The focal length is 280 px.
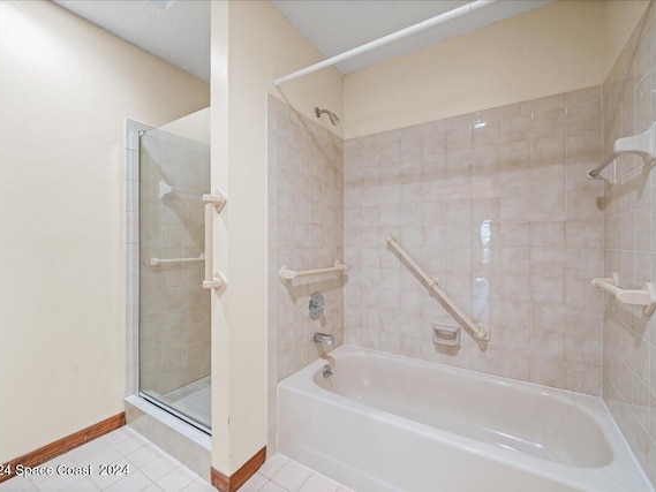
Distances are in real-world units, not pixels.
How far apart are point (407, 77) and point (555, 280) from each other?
1.56 metres

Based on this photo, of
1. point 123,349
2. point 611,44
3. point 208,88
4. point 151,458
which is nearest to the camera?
point 611,44

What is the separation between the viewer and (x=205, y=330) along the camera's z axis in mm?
1722

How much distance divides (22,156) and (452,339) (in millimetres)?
2558

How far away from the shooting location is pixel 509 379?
160 centimetres

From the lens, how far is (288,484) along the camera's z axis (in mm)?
1334

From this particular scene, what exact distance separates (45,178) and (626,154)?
277 centimetres

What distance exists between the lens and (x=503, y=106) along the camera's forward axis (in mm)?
1595

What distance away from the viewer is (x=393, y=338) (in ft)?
6.45

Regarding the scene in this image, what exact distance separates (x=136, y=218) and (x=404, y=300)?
6.18ft

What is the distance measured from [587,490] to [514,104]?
69.3 inches

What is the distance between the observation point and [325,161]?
196 centimetres

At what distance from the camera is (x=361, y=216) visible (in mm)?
2077

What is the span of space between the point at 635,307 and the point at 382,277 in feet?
4.10

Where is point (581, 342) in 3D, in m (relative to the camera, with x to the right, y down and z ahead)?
(1.34, 0.51, 1.42)

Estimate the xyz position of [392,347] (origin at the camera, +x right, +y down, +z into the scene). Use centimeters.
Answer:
(46, 72, 197)

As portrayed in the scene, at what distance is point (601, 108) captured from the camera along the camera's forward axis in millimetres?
1371

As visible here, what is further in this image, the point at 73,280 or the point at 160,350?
the point at 160,350

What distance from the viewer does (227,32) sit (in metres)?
1.28

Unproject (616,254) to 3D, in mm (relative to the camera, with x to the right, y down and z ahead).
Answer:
(1293, 37, 1208)

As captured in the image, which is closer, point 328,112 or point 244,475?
point 244,475

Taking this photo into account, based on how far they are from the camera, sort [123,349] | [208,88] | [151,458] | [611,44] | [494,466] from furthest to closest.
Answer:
[208,88] → [123,349] → [151,458] → [611,44] → [494,466]
